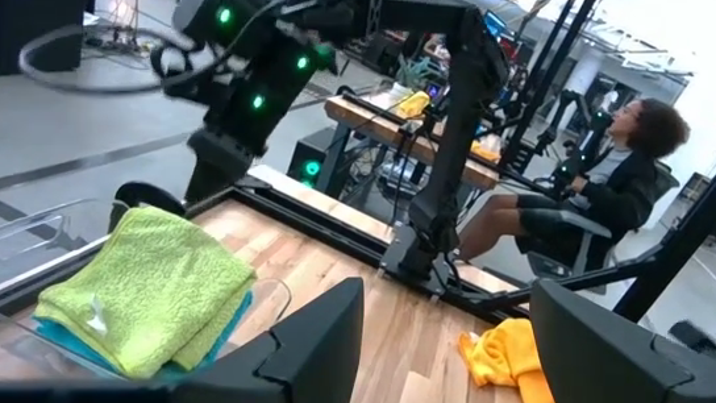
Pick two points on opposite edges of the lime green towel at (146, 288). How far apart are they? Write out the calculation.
Real size ≈ 15.8 cm
Edge pixels: (103, 356), (190, 222)
Size in the image = √((190 − 103)² + (356 − 222)²) = 160 px
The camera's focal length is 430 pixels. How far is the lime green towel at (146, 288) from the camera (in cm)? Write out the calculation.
Depth = focal length × real size ÷ size in the image = 430 × 15.8 ÷ 160 = 42.5 cm
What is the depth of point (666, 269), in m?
0.684
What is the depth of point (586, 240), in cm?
198.4
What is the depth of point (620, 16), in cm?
454.0
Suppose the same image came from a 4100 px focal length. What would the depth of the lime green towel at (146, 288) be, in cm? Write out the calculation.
Depth = focal length × real size ÷ size in the image = 4100 × 15.8 ÷ 160 = 404.9 cm
